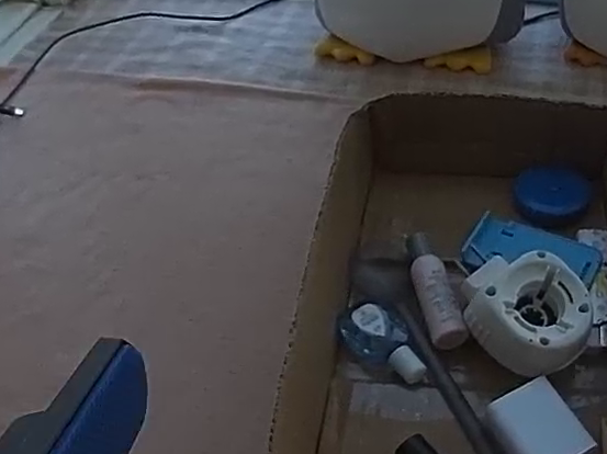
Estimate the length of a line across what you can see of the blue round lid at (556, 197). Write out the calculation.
Real span ≈ 5.1 cm
Edges: (513, 197), (593, 197)
Span in pixels = 593 - 513 = 80 px
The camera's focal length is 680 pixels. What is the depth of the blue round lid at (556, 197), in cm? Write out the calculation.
Depth = focal length · real span / span in pixels = 680 · 5.1 / 80 = 43.3 cm
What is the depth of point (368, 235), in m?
0.415
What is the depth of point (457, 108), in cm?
42.4
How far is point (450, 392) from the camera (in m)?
0.329
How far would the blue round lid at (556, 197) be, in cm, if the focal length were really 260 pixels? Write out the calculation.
Depth = focal length · real span / span in pixels = 260 · 5.1 / 80 = 16.6 cm
